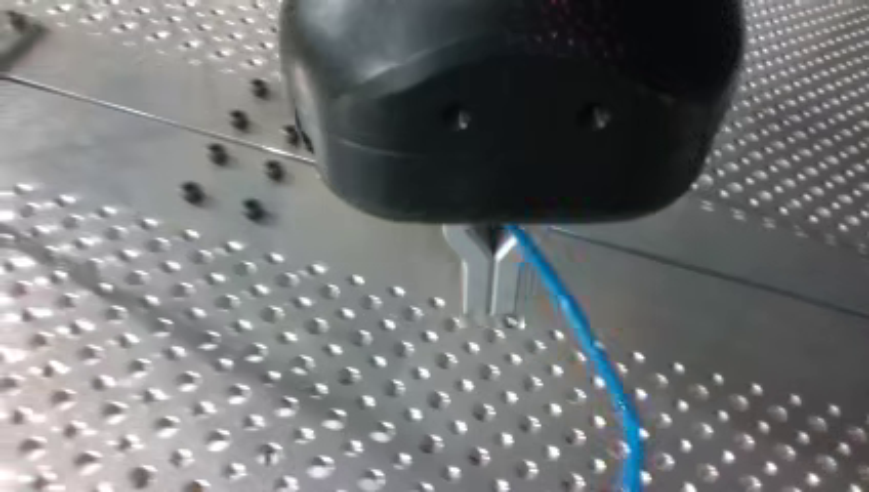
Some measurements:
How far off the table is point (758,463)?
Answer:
around 0 centimetres
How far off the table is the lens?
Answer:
around 24 centimetres
